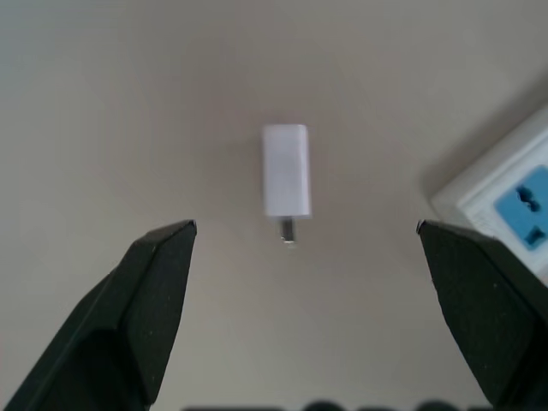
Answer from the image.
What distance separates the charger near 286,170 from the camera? Somewhere near 7.0in.
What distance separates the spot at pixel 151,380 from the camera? Somewhere near 2.7in.
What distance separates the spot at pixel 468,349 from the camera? Somewhere near 3.1in.
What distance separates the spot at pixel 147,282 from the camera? Somewhere near 2.6in.
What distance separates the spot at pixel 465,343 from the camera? Somewhere near 3.1in.
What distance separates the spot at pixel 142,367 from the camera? Somewhere near 2.5in.
